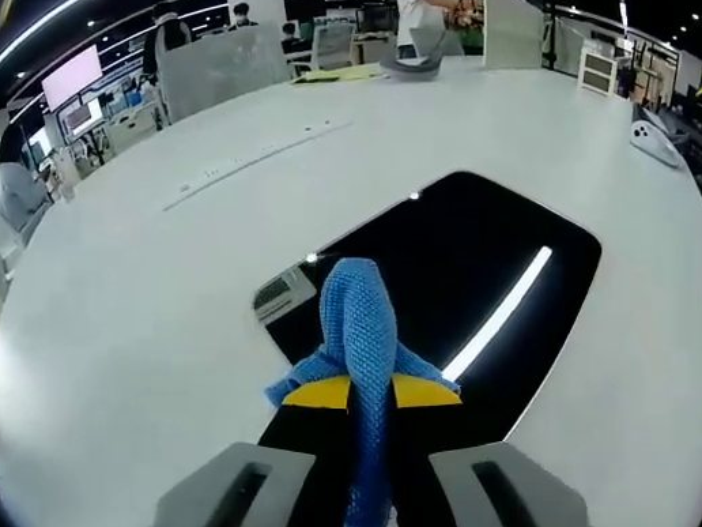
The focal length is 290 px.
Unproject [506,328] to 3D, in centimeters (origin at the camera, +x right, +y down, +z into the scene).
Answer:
(8.7, 3.7, 14.1)

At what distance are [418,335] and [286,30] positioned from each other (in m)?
5.434

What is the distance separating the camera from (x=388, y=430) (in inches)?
3.41

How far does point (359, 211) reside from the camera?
0.783 ft

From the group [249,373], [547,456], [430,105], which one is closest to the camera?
[547,456]

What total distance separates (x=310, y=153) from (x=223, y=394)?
0.289 m

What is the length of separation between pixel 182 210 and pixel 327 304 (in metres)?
0.248

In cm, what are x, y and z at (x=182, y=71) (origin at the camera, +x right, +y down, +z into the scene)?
(-59.2, -64.8, 70.0)

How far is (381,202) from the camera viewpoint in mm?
245

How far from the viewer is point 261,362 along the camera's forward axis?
0.498 ft

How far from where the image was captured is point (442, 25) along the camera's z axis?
1.158 metres

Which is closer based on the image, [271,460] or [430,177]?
[271,460]

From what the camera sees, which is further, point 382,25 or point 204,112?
point 382,25

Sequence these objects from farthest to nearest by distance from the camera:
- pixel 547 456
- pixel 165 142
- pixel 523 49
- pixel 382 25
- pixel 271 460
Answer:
pixel 382 25
pixel 523 49
pixel 165 142
pixel 547 456
pixel 271 460

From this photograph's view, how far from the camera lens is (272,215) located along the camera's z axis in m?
0.250

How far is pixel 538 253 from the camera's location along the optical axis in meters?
0.175

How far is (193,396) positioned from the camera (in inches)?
5.44

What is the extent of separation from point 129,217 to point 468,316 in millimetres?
410

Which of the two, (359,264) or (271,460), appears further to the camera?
(359,264)

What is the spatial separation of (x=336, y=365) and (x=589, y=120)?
711 mm

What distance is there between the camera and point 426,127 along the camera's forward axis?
14.39 inches

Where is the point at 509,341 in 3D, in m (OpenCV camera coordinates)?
(0.086, 0.043, 0.136)

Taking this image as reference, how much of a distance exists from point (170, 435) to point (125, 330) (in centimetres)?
10.4
